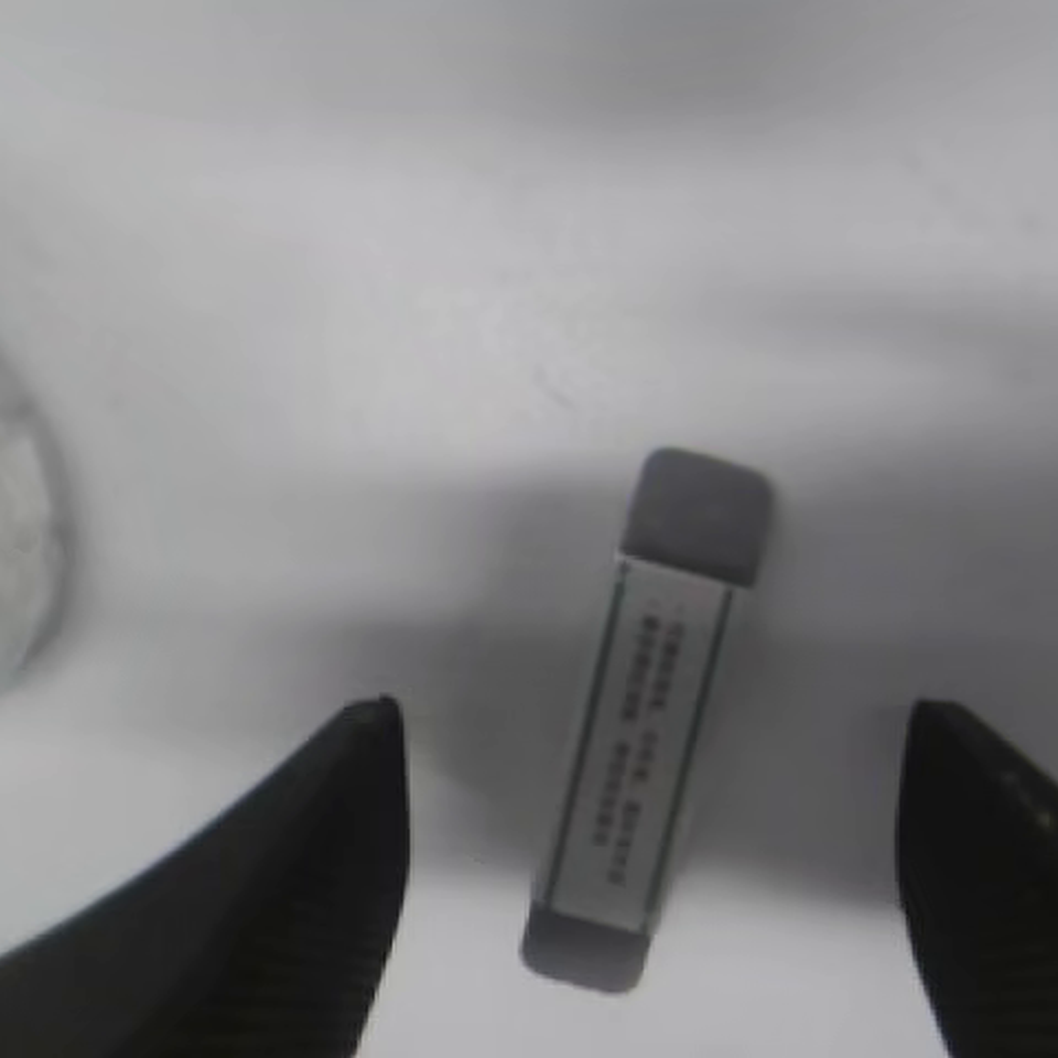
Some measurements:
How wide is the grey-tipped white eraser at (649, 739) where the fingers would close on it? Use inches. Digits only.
0.5
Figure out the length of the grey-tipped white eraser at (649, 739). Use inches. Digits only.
2.6
